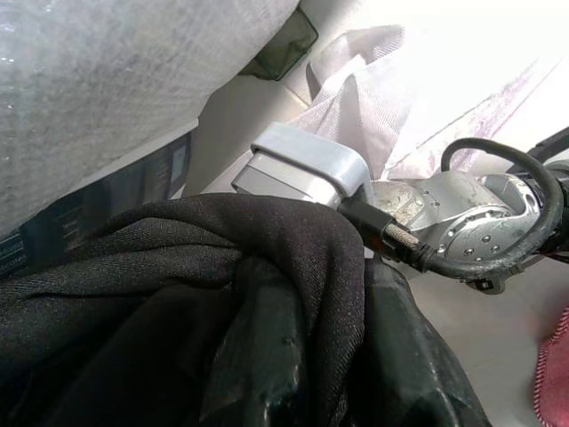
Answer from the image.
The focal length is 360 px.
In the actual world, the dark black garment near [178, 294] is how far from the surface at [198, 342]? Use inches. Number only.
0.5

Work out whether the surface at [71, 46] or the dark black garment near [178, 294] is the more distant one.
surface at [71, 46]

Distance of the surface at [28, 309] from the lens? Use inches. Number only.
3.5

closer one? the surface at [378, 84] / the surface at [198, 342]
surface at [198, 342]

